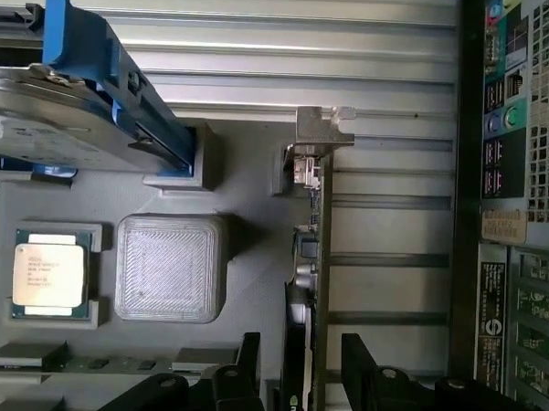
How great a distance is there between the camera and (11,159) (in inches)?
7.98

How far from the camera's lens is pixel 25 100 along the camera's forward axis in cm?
9.6

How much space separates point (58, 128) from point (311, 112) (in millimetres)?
87

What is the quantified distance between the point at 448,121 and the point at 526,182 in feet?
0.250

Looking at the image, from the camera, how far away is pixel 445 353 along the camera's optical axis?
0.237 m

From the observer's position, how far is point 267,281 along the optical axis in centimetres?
23.5

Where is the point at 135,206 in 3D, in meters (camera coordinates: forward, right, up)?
(0.233, -0.090, -0.001)

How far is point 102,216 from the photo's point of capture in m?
0.232

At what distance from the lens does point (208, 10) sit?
0.804 feet

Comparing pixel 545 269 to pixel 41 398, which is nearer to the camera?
pixel 545 269

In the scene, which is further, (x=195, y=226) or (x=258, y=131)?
(x=258, y=131)

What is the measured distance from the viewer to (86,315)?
219mm

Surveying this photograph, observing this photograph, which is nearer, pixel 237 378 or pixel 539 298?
pixel 237 378

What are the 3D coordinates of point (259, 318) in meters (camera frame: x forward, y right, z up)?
(0.234, -0.010, -0.074)

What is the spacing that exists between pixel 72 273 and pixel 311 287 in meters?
0.149

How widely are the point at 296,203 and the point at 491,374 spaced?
0.163m

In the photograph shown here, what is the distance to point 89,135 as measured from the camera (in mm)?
132

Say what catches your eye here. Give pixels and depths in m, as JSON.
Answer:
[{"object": "silver bracket", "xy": [322, 127], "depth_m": 0.117}, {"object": "gpu", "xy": [312, 247], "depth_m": 0.165}, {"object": "CPU", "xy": [50, 270], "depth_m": 0.215}, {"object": "ribbed grey block", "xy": [169, 267], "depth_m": 0.093}]
